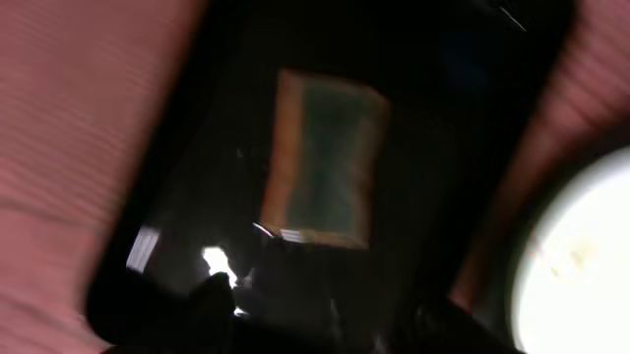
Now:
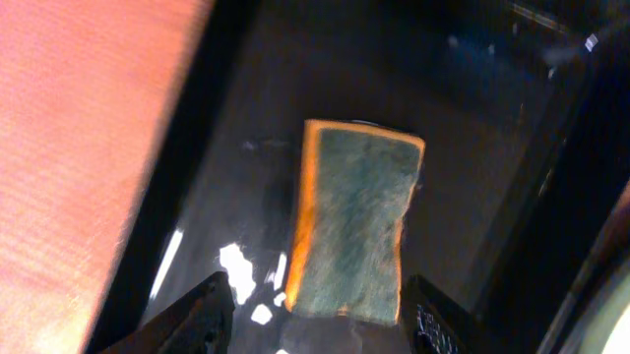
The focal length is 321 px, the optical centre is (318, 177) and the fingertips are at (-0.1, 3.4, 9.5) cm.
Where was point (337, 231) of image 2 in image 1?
[310, 166]
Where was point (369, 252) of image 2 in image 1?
[337, 184]
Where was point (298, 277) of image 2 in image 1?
[281, 206]
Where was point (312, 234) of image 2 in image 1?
[289, 168]
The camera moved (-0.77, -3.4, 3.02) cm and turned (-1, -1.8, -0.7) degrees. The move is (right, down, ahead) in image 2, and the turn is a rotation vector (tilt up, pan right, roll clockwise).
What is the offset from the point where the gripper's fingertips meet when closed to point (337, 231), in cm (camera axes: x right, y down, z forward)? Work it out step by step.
Same point in image 1: (310, 166)
Lens distortion: small
With the camera's turn undone = (310, 166) rotated by (1, 1.8, 0.7) degrees = (320, 160)
Parallax in y = 160 - 231 = -71 px
Pixels from centre = 160 - 177 = -17 px
Depth = (focal length * move down - pixels from centre * move ahead) / parallax = (321 * (-3.4) - (-17) * 3.02) / (-71) = (-1091.4 - (-51.34)) / (-71) = -1040.06 / (-71) = 14.6 cm
Right of the camera = (x - centre x) * depth / focal length = (337 - 318) * 14.6 / 321 = 0.9 cm
Down from the camera = (y - centre y) * depth / focal length = (231 - 177) * 14.6 / 321 = 2.5 cm
From the fingertips = (right, down, depth) - fingertips = (0.9, 2.5, 14.6) - (-0.1, 3.4, 9.5) = (1.0, -0.9, 5.1) cm
Between the fingers? no
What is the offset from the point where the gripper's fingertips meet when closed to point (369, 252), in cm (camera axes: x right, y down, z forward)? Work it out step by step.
Same point in image 1: (337, 184)
Lens distortion: small
With the camera's turn undone = (337, 184) rotated by (1, 1.8, 0.7) degrees = (347, 179)
Parallax in y = 179 - 252 = -73 px
Pixels from centre = 179 - 177 = 2 px
Depth = (focal length * move down - pixels from centre * move ahead) / parallax = (321 * (-3.4) - 2 * 3.02) / (-73) = (-1091.4 - 6.04) / (-73) = -1097.44 / (-73) = 15.0 cm
Right of the camera = (x - centre x) * depth / focal length = (369 - 318) * 15.0 / 321 = 2.4 cm
Down from the camera = (y - centre y) * depth / focal length = (252 - 177) * 15.0 / 321 = 3.5 cm
From the fingertips = (right, down, depth) - fingertips = (2.4, 3.5, 15.0) - (-0.1, 3.4, 9.5) = (2.5, 0.1, 5.5) cm
Between the fingers? no
